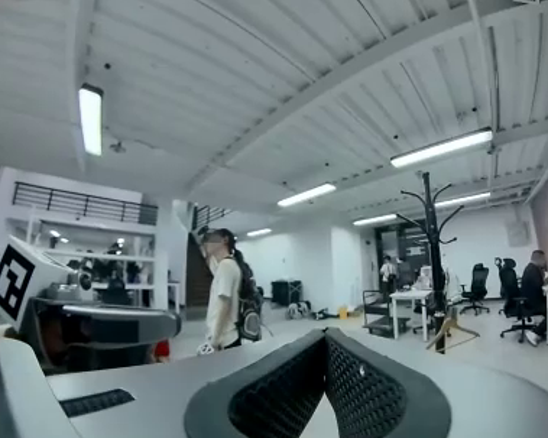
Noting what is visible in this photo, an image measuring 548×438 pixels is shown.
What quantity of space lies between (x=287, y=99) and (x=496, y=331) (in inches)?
178.35

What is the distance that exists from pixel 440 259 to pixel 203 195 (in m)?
4.576

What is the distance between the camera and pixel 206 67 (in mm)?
1724

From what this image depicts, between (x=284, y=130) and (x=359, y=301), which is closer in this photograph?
(x=284, y=130)

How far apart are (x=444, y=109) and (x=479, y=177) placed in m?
2.687

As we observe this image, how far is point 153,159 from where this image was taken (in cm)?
339.4

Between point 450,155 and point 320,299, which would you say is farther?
point 320,299

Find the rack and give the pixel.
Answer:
(433,249)

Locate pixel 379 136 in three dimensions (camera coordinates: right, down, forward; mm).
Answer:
(1333, -1095, 2509)

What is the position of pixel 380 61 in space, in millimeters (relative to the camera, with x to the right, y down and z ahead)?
(725, -1173, 1265)

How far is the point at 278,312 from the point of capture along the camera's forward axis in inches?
224.13

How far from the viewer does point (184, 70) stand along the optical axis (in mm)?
1751

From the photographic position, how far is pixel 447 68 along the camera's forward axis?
1.326 metres

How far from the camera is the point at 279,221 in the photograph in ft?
21.164

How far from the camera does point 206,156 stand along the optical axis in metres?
3.297

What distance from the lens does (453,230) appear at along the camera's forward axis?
455.4 cm

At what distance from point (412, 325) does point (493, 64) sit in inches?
166.45
